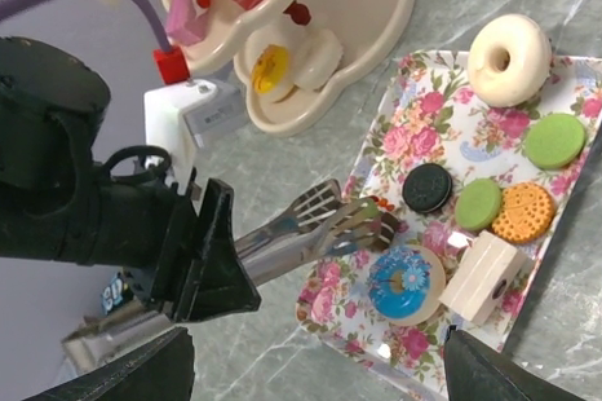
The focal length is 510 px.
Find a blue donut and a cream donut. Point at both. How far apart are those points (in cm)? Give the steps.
Blue donut: pixel (399, 273), depth ≈ 42.4 cm
Cream donut: pixel (509, 60), depth ≈ 40.7 cm
Offset in the image plane ≈ 19.2 cm
Depth offset = 42.4 - 40.7 = 1.7 cm
Straight-line distance = √(offset in the image plane² + depth offset²) = √(19.2² + 1.7²) = 19.3 cm
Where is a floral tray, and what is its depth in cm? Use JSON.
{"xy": [432, 120], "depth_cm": 48.1}
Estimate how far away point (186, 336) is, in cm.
14.1
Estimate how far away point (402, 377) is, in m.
0.436
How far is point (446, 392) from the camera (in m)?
0.410
